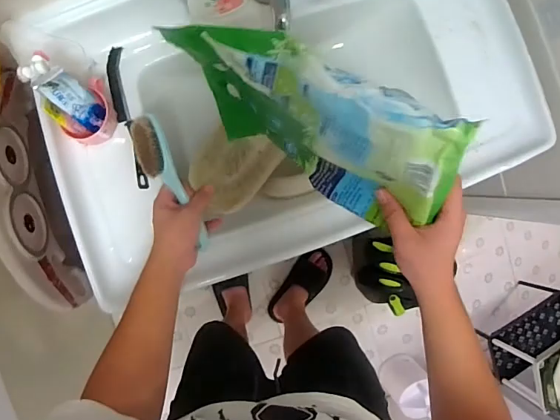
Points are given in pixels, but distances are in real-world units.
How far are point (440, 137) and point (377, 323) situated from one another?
132.5 centimetres

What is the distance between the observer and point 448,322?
0.454 metres

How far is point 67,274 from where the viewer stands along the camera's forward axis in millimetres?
833

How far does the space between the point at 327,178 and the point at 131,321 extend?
0.954 ft

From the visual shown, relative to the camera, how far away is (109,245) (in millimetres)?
660

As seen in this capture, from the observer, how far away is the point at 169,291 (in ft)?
1.849

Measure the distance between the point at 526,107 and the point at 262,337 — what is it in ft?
3.651

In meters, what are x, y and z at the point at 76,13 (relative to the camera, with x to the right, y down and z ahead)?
(-0.302, -0.285, 0.587)

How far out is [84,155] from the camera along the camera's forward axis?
2.120 feet

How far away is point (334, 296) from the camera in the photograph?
1.550 m

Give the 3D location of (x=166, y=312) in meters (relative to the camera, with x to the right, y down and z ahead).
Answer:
(-0.137, 0.130, 0.547)

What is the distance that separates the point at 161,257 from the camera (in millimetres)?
575

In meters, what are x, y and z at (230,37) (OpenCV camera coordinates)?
(-0.045, -0.161, 0.407)

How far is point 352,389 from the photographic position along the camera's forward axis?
0.701 meters

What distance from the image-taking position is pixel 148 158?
605mm
